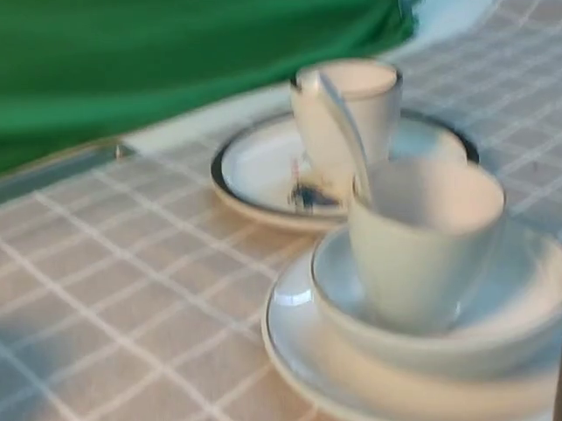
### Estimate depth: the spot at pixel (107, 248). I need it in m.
I'd say 0.520 m.

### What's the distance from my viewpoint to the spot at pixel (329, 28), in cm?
Approximately 81.6 cm.

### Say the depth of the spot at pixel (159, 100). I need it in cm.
It's about 70.6 cm away.

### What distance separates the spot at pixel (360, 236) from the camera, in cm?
The spot at pixel (360, 236) sits about 36.2 cm away.

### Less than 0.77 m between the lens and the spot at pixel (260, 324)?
yes

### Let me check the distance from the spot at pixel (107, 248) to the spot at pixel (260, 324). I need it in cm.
I get 13.7 cm.

